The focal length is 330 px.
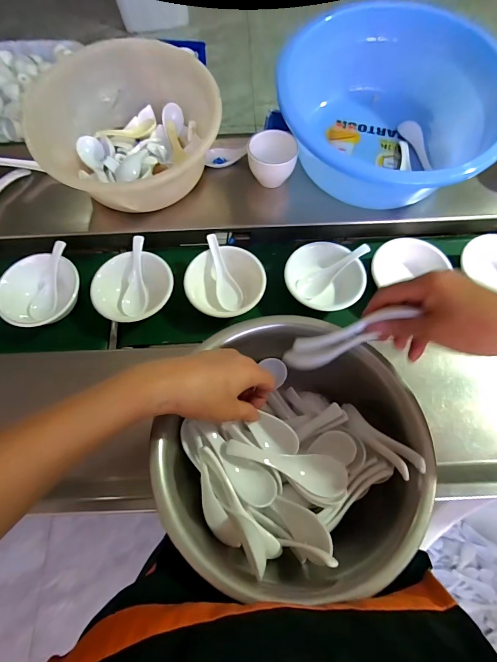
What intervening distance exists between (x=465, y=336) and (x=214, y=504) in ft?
0.821

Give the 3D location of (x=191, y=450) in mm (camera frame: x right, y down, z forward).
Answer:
(-57, 120, 334)

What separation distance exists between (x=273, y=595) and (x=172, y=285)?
370 millimetres

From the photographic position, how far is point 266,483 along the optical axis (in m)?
0.322

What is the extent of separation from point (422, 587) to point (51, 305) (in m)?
0.536

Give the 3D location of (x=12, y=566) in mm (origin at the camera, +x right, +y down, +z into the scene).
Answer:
(-745, 745, 1054)

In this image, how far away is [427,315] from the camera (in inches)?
10.54

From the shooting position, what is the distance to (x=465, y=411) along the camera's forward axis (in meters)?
0.414

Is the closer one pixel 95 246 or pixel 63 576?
pixel 95 246

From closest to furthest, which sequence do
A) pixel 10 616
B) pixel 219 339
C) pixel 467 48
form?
pixel 219 339
pixel 467 48
pixel 10 616

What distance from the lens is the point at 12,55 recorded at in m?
1.470

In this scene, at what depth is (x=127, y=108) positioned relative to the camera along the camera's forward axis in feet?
1.848

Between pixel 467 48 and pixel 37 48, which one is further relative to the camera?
pixel 37 48

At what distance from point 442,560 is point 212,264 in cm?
116.3

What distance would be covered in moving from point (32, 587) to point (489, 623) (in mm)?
1419

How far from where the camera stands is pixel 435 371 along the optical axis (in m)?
0.432

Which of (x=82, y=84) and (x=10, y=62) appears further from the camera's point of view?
(x=10, y=62)

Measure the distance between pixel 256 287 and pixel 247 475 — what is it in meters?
0.263

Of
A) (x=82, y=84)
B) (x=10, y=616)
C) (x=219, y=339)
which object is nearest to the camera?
(x=219, y=339)

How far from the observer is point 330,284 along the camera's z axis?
0.507 meters

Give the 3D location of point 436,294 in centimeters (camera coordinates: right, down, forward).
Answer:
(14.7, -2.9, 26.1)

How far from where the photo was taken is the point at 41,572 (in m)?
1.118

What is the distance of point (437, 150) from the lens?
0.558 m
